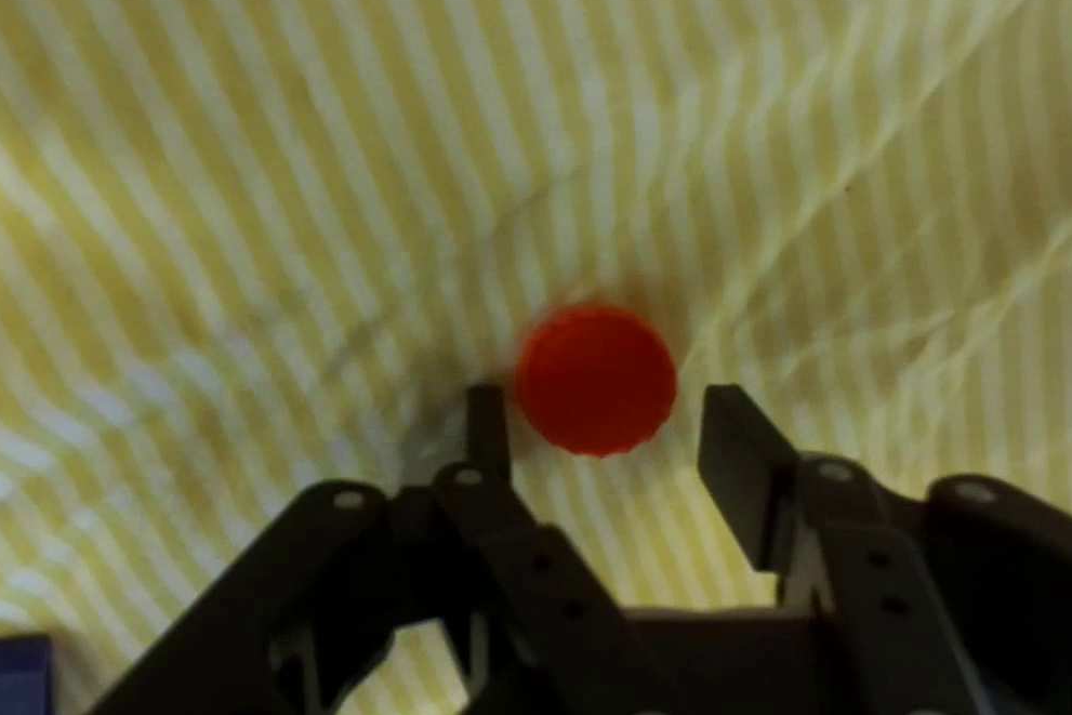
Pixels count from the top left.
The chip at (597,379) width?
A) 6.7 centimeters B) 3.3 centimeters
B) 3.3 centimeters
Give the depth of the sheet at (95,266) relative to the camera.
A) 12.9 centimeters B) 3.3 centimeters C) 1.6 centimeters D) 6.5 centimeters
A) 12.9 centimeters
please estimate depth for the chip at (597,379)
A) 7.2 centimeters B) 15.7 centimeters C) 3.3 centimeters
B) 15.7 centimeters
